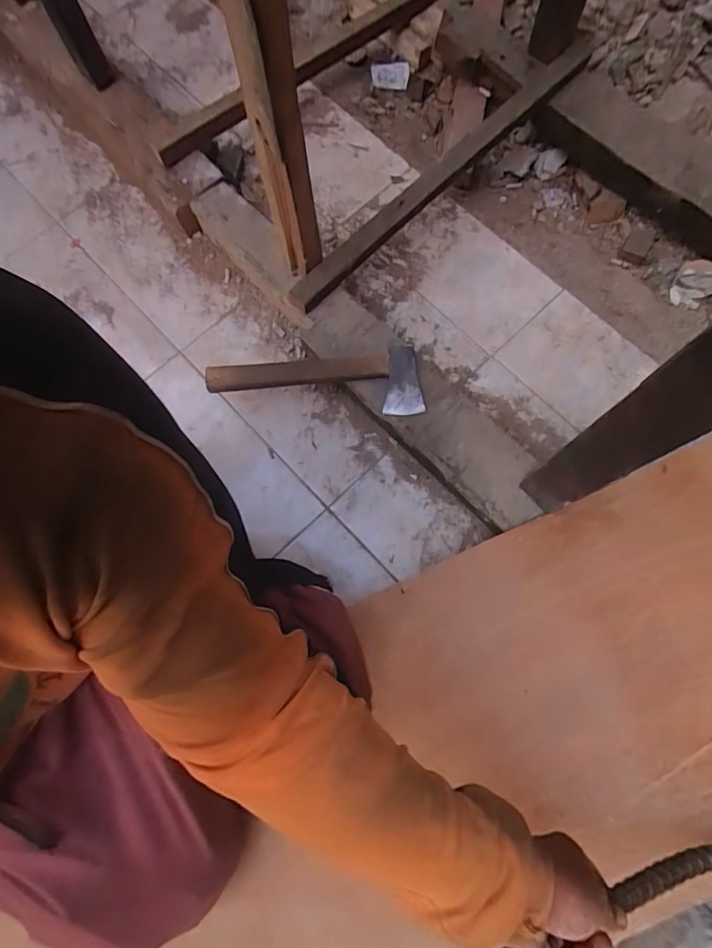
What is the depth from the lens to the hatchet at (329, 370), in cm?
73.5
